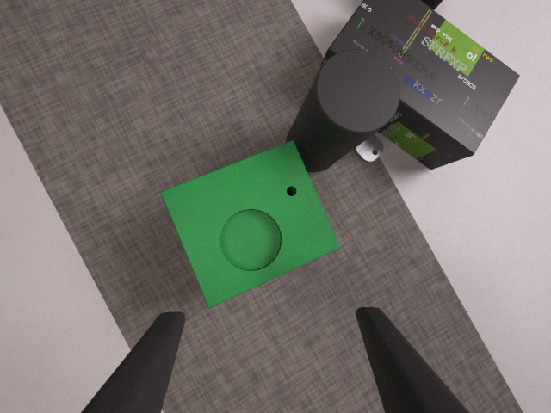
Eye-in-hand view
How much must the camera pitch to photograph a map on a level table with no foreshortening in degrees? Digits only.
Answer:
9
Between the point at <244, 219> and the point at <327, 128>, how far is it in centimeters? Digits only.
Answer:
6.2
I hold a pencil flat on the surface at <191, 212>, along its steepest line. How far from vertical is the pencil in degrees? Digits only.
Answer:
90
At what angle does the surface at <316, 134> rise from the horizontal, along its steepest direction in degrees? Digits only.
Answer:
90
